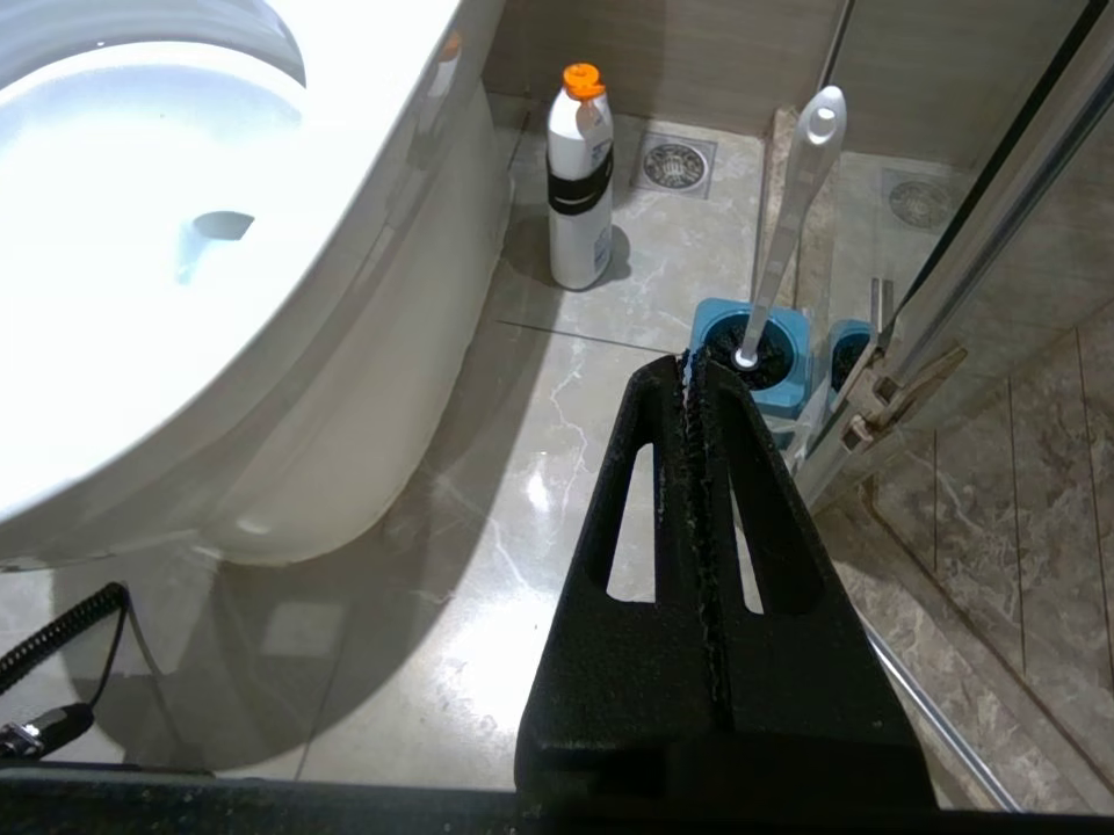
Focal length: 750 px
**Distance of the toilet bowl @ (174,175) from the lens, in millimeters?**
591

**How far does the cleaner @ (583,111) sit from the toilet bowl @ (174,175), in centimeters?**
33

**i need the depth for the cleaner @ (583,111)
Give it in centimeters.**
64

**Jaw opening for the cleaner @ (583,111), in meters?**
0.06

